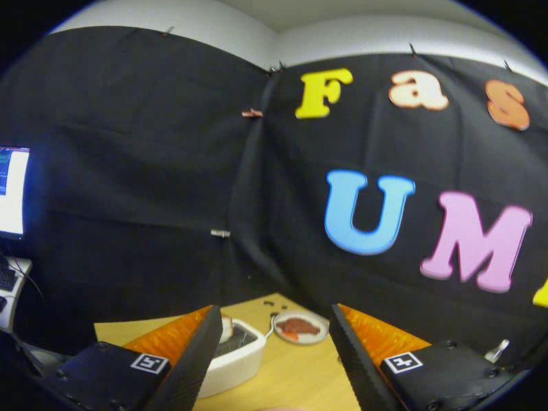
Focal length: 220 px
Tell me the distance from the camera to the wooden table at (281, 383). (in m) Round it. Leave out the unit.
0.37
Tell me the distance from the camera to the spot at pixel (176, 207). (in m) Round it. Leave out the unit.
0.95
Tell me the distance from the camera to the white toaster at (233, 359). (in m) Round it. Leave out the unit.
0.30
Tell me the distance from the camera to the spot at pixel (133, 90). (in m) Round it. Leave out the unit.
0.70
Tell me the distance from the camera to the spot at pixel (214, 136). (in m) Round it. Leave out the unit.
1.05
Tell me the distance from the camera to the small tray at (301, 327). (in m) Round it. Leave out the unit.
0.63
